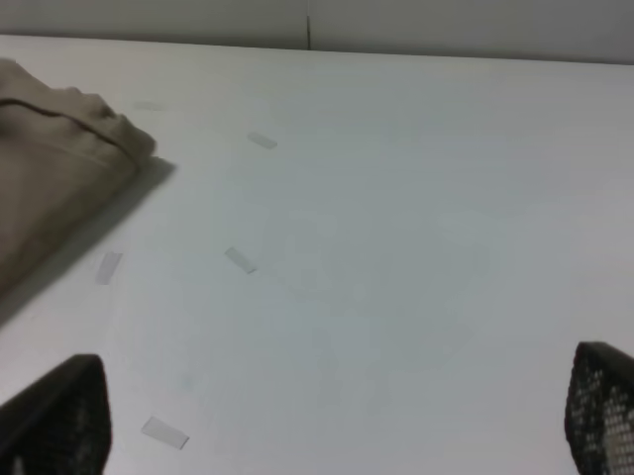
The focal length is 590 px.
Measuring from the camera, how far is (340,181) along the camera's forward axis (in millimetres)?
520

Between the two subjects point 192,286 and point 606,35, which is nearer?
point 192,286

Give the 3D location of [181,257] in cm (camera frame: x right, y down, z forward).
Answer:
(-10.2, 1.3, 46.1)

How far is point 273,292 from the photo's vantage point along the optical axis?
43.9 centimetres

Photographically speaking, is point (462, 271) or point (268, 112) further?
point (268, 112)

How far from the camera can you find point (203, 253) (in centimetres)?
46.4

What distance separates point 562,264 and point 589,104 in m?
0.21

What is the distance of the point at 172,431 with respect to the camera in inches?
14.60

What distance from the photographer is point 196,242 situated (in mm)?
470

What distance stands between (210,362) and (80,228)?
0.17m

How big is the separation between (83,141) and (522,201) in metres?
0.36

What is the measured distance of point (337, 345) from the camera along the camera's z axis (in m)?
0.41

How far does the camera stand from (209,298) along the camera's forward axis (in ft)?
1.43

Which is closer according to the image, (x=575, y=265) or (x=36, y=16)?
(x=575, y=265)

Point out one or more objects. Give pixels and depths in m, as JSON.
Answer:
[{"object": "jeans", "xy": [54, 163], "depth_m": 0.450}]

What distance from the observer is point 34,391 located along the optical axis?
0.10 meters

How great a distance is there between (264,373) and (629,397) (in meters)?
0.32

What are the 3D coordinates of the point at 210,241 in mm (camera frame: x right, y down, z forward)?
(-82, 0, 472)
